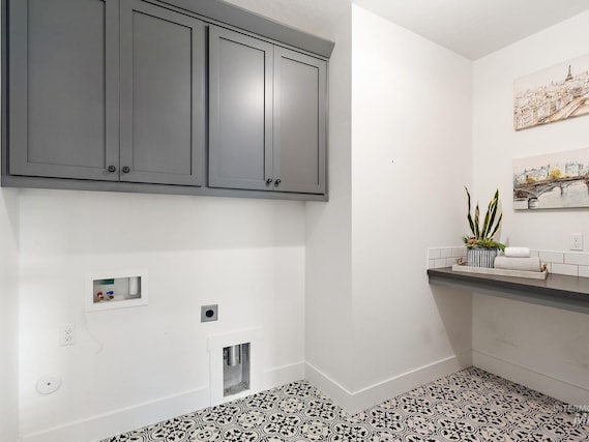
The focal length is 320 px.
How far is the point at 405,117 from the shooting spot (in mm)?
2131

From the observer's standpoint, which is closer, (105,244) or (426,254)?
(105,244)

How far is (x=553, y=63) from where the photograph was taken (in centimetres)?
209

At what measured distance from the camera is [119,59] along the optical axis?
1.49 m

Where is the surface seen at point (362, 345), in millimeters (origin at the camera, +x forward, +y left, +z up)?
(1970, -425, -773)

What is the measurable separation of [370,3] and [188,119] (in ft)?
4.24

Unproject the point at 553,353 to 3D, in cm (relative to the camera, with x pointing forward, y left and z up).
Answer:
(209, -171, -88)

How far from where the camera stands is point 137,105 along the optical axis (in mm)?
1538

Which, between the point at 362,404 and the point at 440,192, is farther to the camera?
the point at 440,192

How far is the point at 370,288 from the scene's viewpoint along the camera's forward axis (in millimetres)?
1990

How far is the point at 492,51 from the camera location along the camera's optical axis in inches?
94.3

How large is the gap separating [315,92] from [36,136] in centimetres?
150

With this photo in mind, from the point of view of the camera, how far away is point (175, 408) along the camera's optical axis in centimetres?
188

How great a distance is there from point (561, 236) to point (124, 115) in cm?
267

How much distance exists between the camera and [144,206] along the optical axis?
1.80 meters

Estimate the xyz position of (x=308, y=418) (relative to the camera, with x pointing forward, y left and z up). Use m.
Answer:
(1.87, -0.08, -1.16)

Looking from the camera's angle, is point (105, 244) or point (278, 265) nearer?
point (105, 244)

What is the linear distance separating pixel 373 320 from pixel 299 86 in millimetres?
1554

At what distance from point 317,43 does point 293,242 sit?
1.32 meters

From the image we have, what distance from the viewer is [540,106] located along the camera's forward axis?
7.04ft

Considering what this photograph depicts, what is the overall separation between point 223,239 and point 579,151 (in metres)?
2.30
